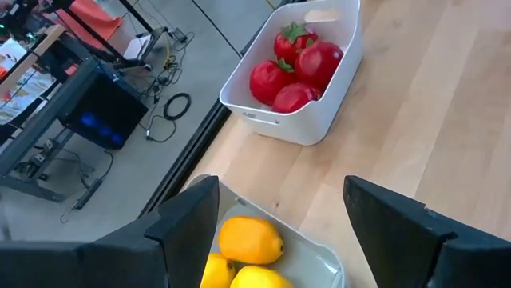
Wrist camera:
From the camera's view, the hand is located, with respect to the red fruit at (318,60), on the left.
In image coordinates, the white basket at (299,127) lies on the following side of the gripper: right.
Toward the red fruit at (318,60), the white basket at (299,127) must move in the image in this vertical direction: up.
